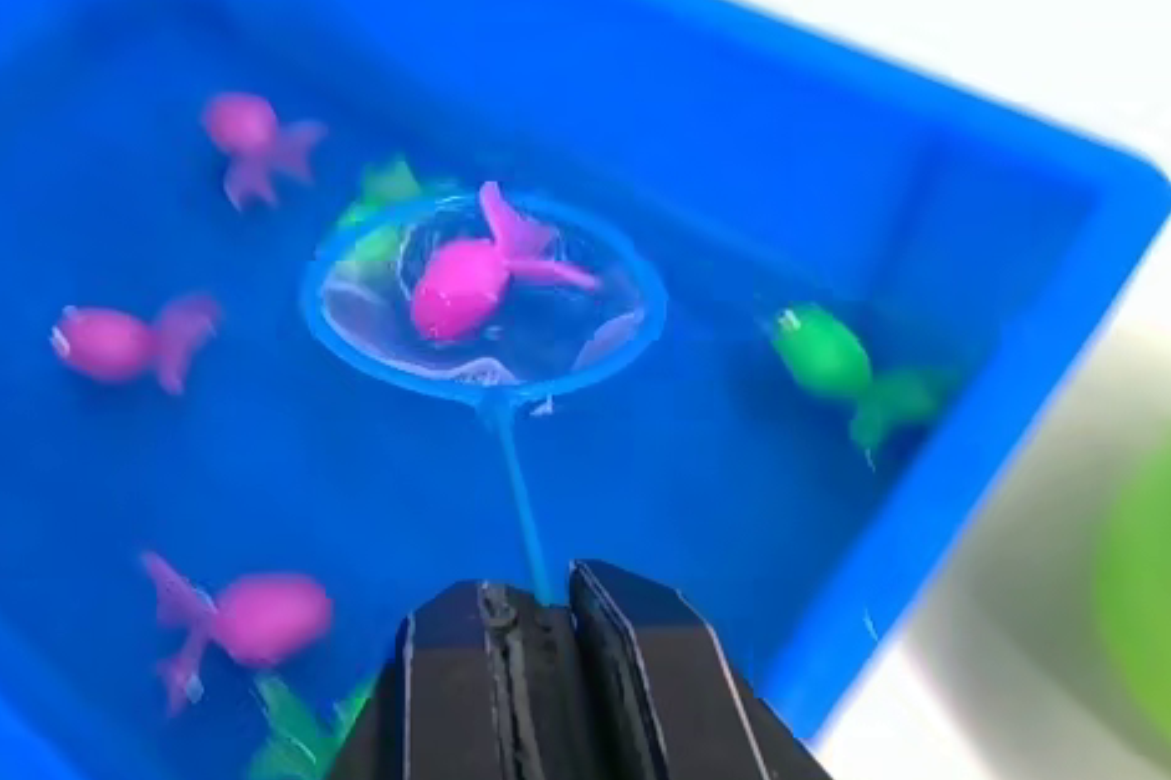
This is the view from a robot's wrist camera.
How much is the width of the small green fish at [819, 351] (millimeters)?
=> 15 mm
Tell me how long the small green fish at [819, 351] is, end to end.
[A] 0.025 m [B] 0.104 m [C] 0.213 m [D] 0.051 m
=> [A] 0.025 m
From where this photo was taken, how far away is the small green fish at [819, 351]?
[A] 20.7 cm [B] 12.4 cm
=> [A] 20.7 cm
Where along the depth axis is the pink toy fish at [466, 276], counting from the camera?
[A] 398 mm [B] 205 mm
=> [B] 205 mm
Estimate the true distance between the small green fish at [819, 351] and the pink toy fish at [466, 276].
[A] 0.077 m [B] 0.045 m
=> [A] 0.077 m
